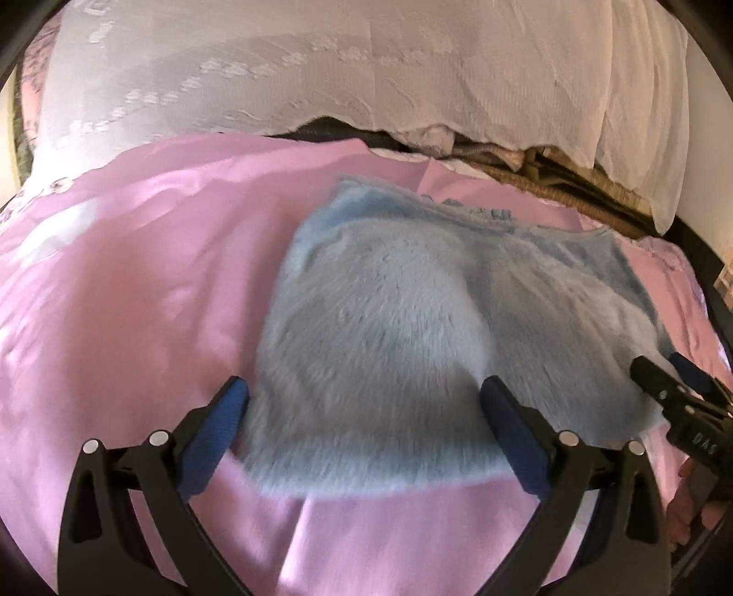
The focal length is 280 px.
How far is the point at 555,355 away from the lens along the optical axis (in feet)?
0.402

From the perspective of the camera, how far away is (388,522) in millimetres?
93

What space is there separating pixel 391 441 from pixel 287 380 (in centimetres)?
5.1

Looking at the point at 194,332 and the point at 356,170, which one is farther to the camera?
the point at 356,170

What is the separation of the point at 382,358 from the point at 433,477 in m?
0.055

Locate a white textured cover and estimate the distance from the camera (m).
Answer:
(366, 68), 0.379 m

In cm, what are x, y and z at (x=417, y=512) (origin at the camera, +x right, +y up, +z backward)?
(2.3, -9.1, -9.6)

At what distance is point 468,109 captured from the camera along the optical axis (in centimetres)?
39.8

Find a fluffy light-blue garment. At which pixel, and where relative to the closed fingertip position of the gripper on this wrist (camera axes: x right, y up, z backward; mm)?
(412,321), offset (23, 26, -1)

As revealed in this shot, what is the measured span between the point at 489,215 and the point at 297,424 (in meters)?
0.222

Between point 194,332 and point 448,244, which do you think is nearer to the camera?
point 194,332

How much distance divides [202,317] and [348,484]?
0.127 metres

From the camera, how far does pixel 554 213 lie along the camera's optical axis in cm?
32.2

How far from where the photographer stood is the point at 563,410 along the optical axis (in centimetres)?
10.2

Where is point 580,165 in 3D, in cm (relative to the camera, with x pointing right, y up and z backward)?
(42.5, 27.2, -38.5)

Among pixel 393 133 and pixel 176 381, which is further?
pixel 393 133

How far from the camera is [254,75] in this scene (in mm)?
375

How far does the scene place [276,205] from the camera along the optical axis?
0.847 feet

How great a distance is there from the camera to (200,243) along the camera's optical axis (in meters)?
0.200
